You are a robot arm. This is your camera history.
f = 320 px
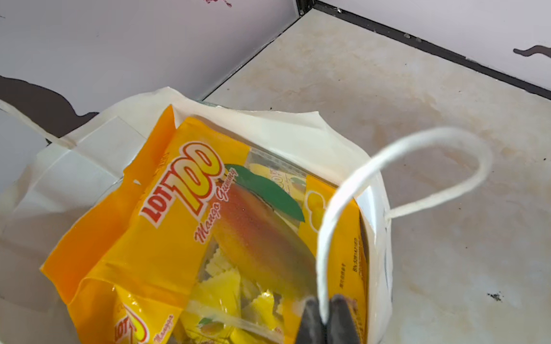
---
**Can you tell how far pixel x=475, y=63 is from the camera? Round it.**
around 20 inches

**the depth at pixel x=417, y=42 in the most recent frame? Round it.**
around 22 inches

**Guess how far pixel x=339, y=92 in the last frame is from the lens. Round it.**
around 21 inches

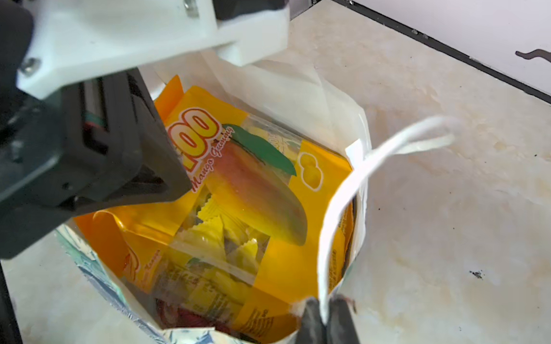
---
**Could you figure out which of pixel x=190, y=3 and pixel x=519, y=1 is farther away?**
pixel x=519, y=1

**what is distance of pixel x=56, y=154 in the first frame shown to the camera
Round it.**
around 9 inches

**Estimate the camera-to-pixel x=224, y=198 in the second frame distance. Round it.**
around 9 inches

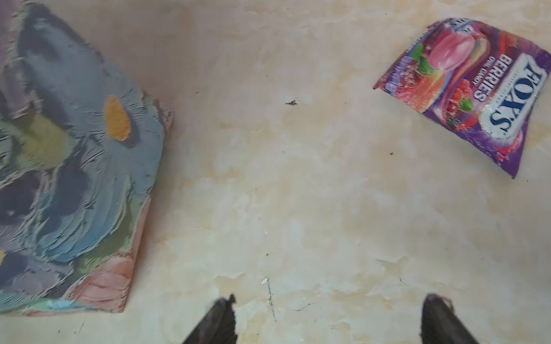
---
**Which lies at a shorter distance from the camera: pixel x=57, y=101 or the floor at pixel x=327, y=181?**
pixel x=57, y=101

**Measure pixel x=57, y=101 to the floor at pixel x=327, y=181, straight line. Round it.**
around 9 inches

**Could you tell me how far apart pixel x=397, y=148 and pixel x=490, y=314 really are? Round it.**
around 6 inches

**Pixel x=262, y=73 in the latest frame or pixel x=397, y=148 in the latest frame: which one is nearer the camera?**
pixel x=397, y=148 in the latest frame

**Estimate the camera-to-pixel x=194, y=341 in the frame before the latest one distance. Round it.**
around 6 inches

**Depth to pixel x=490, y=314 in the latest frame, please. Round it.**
around 10 inches

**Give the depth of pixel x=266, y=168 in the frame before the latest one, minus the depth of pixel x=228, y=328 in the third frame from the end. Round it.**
3 inches

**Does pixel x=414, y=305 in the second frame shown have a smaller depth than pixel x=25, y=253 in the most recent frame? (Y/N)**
N

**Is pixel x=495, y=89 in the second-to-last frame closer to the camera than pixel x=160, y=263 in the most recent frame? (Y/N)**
N

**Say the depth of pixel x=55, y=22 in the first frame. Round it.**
around 19 inches

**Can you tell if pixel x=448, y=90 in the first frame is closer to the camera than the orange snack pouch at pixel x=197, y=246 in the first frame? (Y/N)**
N

